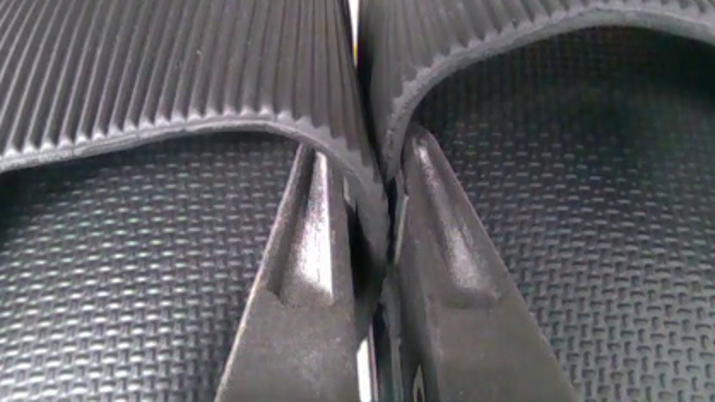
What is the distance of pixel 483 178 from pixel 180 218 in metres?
0.075

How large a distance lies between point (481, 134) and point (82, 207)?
0.330 ft

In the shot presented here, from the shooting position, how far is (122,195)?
0.414ft

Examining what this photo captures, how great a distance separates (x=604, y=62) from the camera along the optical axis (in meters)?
0.156

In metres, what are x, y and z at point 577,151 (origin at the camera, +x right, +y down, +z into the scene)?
(0.059, -0.014, 0.152)

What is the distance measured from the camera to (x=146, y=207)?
0.417ft

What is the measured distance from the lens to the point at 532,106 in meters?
0.154

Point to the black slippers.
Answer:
[177, 62]

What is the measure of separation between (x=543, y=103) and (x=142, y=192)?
0.107 metres

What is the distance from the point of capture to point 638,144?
0.152 m

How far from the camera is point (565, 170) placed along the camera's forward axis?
5.88 inches

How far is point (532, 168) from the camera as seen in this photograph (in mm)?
148

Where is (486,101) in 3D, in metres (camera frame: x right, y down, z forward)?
(0.035, -0.027, 0.153)

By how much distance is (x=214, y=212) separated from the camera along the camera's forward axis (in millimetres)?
129
